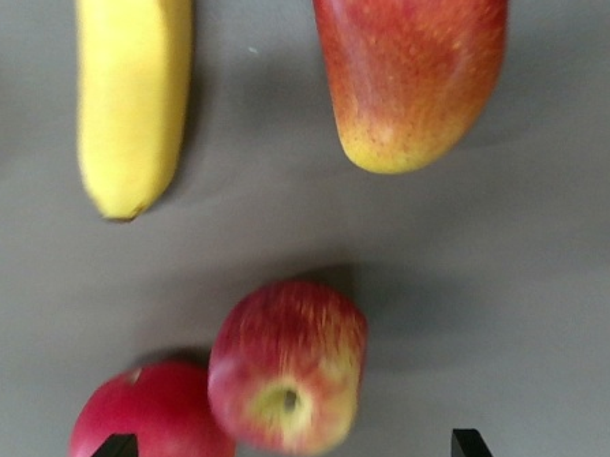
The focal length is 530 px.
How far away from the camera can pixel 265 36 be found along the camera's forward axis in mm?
210

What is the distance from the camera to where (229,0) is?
206 mm

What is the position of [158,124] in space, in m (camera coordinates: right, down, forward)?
(-0.053, -0.038, 0.198)

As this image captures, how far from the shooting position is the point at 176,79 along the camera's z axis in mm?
195

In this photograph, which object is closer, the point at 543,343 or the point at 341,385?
the point at 341,385

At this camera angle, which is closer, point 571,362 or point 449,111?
point 449,111

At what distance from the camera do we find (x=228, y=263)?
0.26 metres

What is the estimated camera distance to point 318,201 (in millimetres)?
239

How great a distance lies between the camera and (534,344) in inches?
10.33

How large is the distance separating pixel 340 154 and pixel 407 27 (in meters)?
0.08

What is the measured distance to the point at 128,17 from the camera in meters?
0.18

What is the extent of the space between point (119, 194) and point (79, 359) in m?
0.13

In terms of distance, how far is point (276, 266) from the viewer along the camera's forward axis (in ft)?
0.84

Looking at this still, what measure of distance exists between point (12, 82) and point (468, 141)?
193mm

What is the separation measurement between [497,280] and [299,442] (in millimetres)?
118

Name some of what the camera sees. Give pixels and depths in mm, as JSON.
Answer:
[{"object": "pomegranate", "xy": [157, 444], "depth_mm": 232}, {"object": "mango", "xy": [410, 33], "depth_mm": 154}, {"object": "apple", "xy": [288, 367], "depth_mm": 204}]

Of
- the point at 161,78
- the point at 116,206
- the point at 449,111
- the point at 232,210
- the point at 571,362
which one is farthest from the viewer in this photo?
the point at 571,362

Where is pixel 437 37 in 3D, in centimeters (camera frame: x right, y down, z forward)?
(3.9, -5.6, 15.4)
